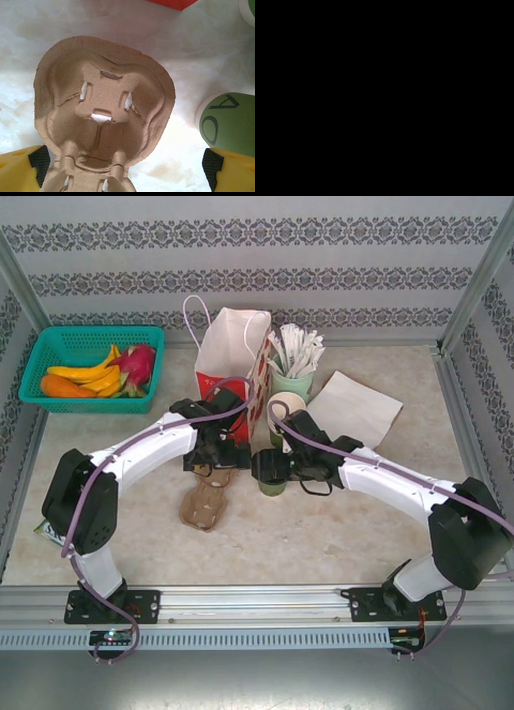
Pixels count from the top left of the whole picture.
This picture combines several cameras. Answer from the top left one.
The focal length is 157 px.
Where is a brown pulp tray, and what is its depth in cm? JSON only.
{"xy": [103, 104], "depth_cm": 16.6}
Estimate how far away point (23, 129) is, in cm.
16.8
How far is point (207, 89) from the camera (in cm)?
17.6
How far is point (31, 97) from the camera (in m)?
0.160
